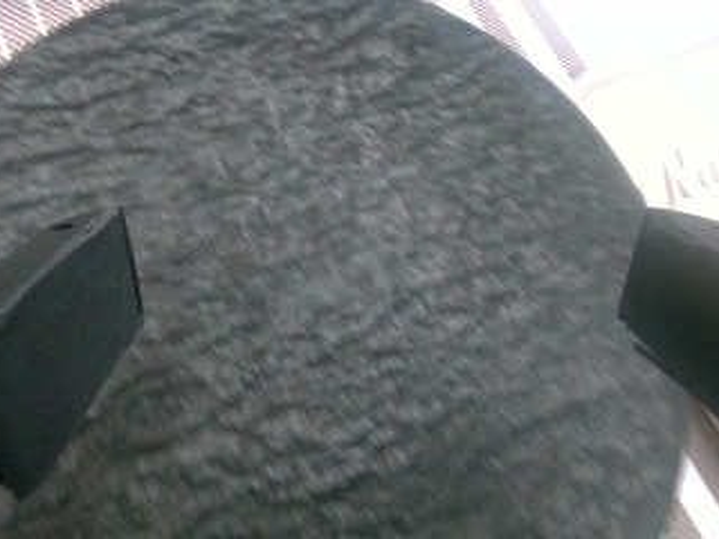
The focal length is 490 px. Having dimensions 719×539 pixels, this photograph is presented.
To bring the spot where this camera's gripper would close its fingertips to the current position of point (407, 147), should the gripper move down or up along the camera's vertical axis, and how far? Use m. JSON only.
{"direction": "up", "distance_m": 0.034}

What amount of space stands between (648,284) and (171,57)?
137 millimetres

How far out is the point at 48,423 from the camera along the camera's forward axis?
0.065m

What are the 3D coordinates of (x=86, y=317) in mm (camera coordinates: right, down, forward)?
(-41, 7, 72)

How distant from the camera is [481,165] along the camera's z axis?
0.155 metres

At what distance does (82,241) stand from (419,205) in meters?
0.100

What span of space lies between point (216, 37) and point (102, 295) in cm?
10.4

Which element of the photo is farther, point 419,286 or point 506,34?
point 506,34

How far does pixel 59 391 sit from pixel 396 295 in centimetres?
9.1

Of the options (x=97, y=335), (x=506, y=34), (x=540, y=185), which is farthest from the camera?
(x=506, y=34)

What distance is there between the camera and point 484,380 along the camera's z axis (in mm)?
136

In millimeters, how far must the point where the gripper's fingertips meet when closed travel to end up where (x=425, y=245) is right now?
42

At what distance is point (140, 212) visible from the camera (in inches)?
5.25

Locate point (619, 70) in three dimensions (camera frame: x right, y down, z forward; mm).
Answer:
(100, -77, 189)

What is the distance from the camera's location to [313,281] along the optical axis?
0.455 ft

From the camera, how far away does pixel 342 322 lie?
0.137 m

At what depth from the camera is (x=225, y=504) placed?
117mm

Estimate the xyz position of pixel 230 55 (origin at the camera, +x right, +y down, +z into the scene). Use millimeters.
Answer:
(-40, -66, 148)

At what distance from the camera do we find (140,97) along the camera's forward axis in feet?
0.456

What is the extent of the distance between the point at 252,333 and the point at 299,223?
3.5 centimetres

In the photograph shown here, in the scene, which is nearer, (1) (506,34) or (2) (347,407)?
(2) (347,407)

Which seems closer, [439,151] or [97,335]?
[97,335]

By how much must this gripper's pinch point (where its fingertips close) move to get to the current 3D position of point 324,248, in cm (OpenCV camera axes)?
(-1.3, -0.2, 3.4)

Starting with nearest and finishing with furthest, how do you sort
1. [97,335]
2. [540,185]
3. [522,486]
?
1. [97,335]
2. [522,486]
3. [540,185]

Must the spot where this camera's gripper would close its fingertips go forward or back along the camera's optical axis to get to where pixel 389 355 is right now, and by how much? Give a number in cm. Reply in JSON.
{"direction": "forward", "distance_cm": 2.8}

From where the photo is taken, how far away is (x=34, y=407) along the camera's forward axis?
2.45 inches
